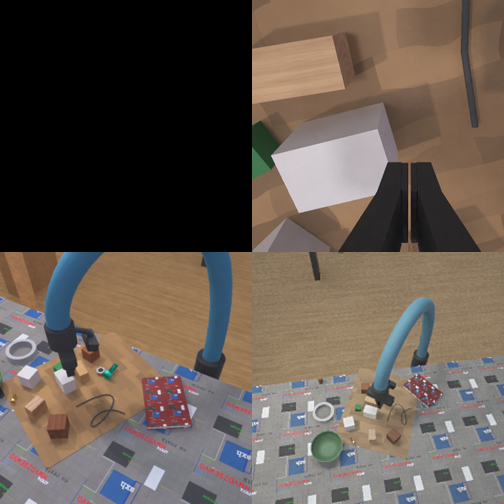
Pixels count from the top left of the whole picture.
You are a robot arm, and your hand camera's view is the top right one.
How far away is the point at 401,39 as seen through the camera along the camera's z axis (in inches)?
6.45

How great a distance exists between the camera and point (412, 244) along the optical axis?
206 millimetres

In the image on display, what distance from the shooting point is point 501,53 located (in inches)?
6.36

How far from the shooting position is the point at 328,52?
0.451 feet

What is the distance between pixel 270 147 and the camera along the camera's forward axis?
18.9cm

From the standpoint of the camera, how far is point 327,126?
168mm

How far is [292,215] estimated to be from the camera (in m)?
0.223

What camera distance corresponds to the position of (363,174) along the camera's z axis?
0.150m
